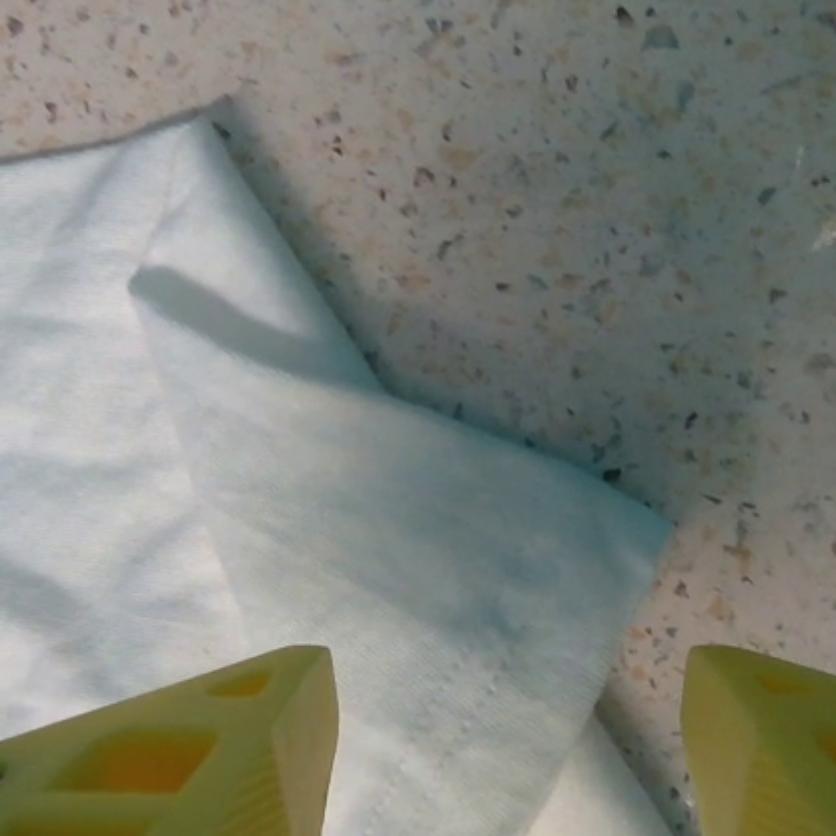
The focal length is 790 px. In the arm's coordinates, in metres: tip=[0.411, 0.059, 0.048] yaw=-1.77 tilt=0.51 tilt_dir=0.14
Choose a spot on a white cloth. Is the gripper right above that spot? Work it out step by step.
White cloth: pixel (139, 474)
Spot straight below the gripper: (541, 617)
Offset right in the picture: about -0.074 m
Offset up in the picture: about 0.021 m
Picture right, in the arm's axes = (cos(yaw), sin(yaw)) = (cos(-1.77), sin(-1.77)) = (-0.198, -0.980)
Picture up, in the arm's axes = (-sin(yaw), cos(yaw)) = (0.980, -0.198)
Move = offset right * picture right + offset up * picture up = -0.074 * (-0.198, -0.980) + 0.021 * (0.980, -0.198) = (0.035, 0.068) m
Target = tip + move = (0.411, 0.059) + (0.035, 0.068) = (0.446, 0.127) m
Distance to move = sqrt(0.035^2 + 0.068^2) = 0.076 m
Lined up (within 0.02 m)? 0.076 >= 0.02, so no
